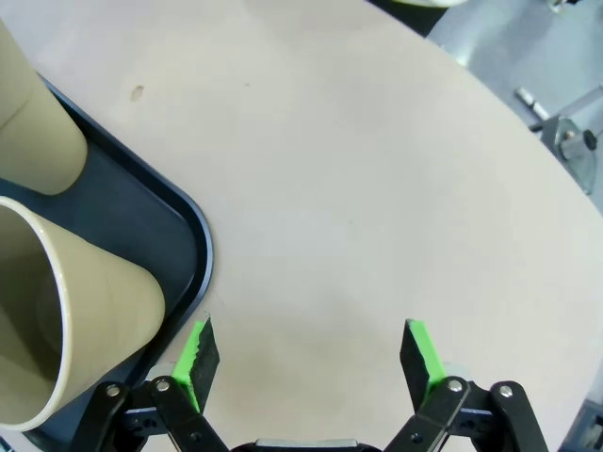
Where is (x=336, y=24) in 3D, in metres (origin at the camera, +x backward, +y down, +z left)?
(-0.292, -0.211, -0.033)

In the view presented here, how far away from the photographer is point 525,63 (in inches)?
58.81

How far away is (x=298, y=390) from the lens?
240mm

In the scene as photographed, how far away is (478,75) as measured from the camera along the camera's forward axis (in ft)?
4.638

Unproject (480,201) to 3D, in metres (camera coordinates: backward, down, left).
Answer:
(-0.283, -0.033, -0.163)

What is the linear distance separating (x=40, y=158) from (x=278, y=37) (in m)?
0.229

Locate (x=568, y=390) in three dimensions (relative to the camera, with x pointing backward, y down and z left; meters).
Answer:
(-0.272, 0.173, -0.300)

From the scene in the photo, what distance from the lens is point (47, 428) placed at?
20.2 cm

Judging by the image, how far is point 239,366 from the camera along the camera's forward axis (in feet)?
0.779

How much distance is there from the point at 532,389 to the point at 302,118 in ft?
1.128

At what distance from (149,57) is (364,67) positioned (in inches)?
7.90

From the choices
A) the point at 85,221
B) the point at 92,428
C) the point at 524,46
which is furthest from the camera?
the point at 524,46

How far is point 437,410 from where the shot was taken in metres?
0.078

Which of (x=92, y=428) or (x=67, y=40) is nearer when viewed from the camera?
(x=92, y=428)

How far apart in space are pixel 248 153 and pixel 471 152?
0.673 feet

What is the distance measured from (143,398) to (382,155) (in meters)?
0.250

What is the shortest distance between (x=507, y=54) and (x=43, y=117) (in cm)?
208.9

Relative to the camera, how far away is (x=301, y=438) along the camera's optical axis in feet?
0.771

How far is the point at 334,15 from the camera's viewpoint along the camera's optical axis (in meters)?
0.294

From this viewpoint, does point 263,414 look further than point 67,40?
No

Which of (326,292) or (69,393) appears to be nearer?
(69,393)

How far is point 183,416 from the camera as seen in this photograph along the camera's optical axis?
0.077m

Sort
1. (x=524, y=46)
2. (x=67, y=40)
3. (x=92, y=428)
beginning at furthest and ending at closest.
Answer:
(x=524, y=46) → (x=67, y=40) → (x=92, y=428)
